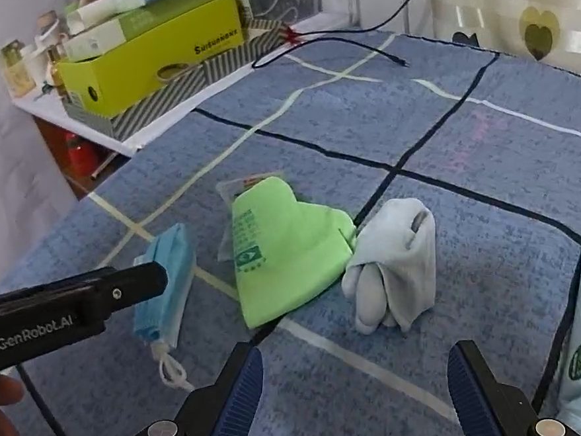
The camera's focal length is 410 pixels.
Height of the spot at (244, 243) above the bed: 20mm
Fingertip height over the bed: 93mm
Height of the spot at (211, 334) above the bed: 0mm
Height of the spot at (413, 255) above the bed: 43mm
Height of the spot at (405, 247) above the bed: 43mm
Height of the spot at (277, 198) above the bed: 31mm
